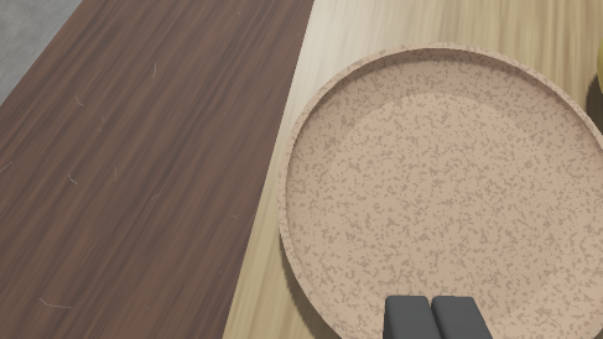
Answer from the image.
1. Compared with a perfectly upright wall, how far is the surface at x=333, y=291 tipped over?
59°
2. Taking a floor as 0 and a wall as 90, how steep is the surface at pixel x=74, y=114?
0°
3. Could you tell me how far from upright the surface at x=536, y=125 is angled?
66°
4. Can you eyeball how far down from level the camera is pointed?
72°
